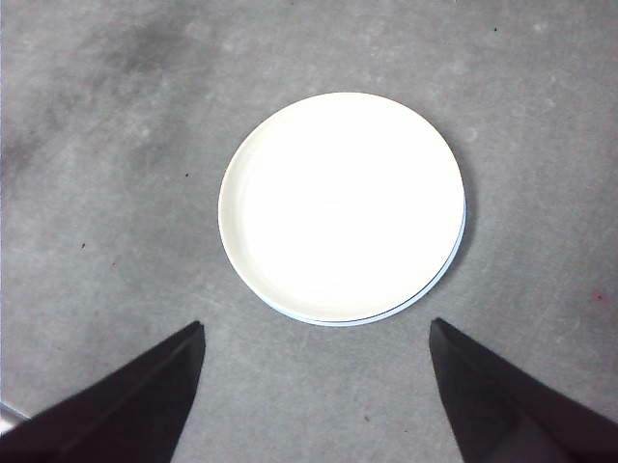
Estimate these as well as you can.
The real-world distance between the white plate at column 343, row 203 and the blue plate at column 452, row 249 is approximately 10.6cm.
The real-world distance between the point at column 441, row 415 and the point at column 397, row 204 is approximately 17.0cm.
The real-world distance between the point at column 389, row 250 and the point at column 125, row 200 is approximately 27.1cm.
